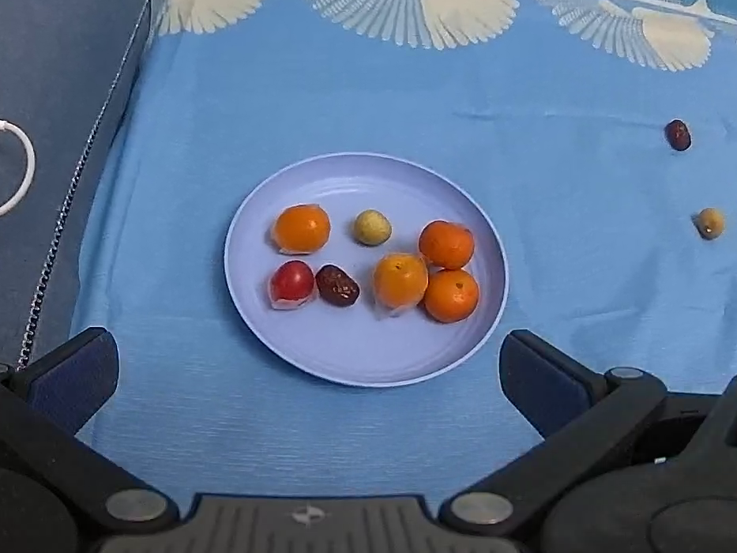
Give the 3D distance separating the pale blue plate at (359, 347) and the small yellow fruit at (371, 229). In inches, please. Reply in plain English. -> The distance separating the pale blue plate at (359, 347) and the small yellow fruit at (371, 229) is roughly 3.5 inches.
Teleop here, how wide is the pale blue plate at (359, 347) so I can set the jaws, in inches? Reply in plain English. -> The estimated width of the pale blue plate at (359, 347) is 7.8 inches.
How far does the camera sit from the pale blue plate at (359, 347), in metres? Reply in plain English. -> From the viewpoint of this photo, the pale blue plate at (359, 347) is 0.379 metres away.
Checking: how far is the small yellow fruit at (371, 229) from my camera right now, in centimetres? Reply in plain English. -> Measured from the camera, the small yellow fruit at (371, 229) is 42.3 centimetres away.
